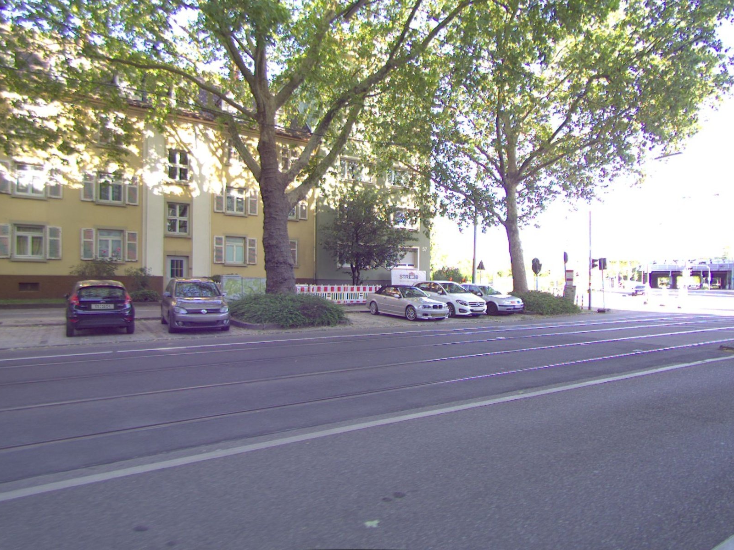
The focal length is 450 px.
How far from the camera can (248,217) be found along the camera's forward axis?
2783 cm

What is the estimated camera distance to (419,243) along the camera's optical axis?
1372 inches

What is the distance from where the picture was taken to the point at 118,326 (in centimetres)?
1262

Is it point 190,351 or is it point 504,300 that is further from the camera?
point 504,300

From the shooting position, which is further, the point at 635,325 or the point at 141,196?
the point at 141,196

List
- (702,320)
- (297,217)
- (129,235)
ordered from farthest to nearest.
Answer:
1. (297,217)
2. (129,235)
3. (702,320)

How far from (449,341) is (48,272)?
21199mm

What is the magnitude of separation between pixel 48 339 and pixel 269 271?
7.02m

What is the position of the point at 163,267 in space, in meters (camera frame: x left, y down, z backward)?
(11.35, -0.41, -24.93)

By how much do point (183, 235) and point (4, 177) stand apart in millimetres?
8404

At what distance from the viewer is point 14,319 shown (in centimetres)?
1428

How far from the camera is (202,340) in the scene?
11.0 meters

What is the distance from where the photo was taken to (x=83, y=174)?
22.9 metres

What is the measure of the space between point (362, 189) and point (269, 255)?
16.9m

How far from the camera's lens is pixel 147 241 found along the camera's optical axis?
80.2 feet

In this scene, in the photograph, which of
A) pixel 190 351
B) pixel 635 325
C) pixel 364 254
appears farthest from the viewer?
pixel 364 254

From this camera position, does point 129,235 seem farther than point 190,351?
Yes

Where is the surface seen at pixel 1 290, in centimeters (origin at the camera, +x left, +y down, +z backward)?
(1731, 73, -2103)

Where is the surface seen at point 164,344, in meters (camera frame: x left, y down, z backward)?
(4.52, 1.50, -9.94)

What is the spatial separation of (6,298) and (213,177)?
11804 mm

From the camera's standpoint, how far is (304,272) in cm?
2996

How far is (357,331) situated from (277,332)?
2430mm

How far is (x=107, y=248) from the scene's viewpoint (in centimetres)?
2374
